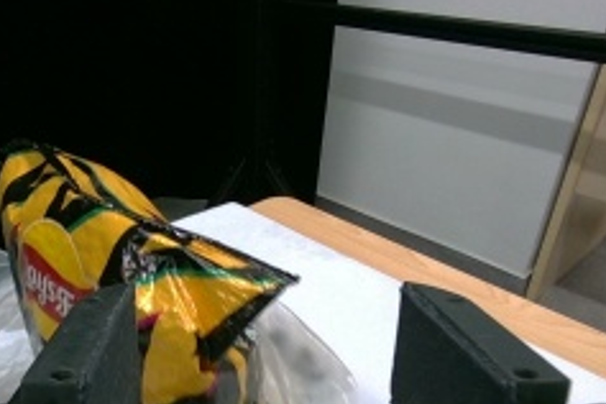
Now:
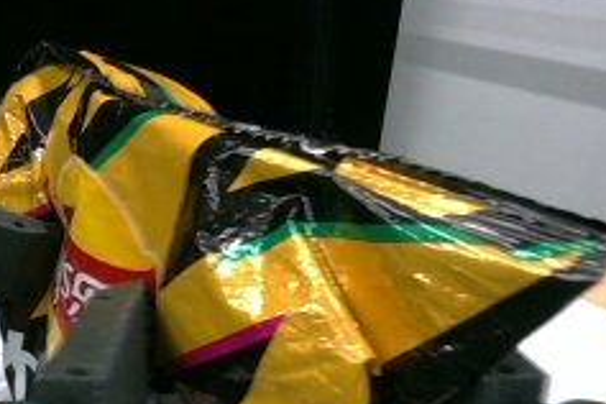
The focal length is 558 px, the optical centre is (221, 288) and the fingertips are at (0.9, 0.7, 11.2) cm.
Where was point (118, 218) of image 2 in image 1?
[74, 259]
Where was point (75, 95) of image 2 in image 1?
[54, 185]
